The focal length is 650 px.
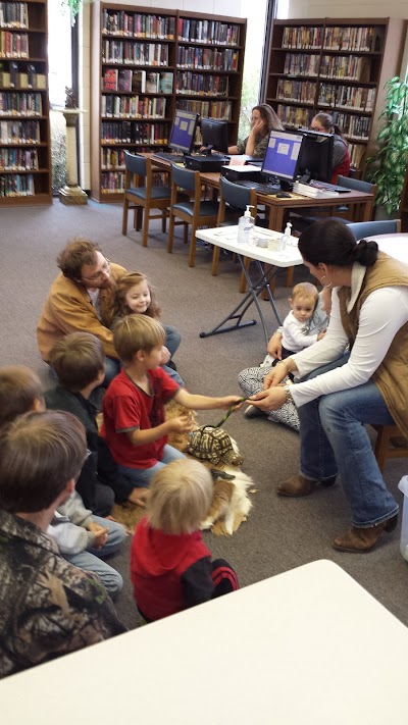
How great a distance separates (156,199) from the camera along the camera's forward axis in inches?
230

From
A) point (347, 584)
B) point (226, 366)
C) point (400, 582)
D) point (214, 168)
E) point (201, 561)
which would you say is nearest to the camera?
point (347, 584)

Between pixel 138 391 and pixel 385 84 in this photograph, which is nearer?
pixel 138 391

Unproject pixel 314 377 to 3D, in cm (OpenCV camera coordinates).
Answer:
(40, 6, 237)

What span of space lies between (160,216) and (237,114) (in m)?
2.71

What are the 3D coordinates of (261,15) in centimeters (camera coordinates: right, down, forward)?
(71, -425, 800)

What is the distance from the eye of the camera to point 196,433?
277 centimetres

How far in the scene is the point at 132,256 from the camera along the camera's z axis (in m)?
5.64

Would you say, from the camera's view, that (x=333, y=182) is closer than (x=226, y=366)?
No

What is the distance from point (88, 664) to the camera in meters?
0.97

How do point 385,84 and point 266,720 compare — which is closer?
point 266,720

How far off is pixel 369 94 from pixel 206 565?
6.31 metres

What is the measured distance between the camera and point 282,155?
5.03 metres

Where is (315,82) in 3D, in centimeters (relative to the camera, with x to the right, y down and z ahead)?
(126, -318, 738)

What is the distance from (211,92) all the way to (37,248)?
3500 millimetres

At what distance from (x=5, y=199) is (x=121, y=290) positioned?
474 cm

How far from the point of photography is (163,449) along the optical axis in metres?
2.53

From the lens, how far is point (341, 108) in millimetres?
7047

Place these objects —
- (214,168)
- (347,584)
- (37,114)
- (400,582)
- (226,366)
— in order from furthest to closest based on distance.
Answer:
1. (37,114)
2. (214,168)
3. (226,366)
4. (400,582)
5. (347,584)

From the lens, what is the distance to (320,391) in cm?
224

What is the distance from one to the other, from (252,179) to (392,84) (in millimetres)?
2183

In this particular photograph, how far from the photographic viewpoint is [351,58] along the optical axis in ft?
22.2

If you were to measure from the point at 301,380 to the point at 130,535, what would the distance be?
87 cm
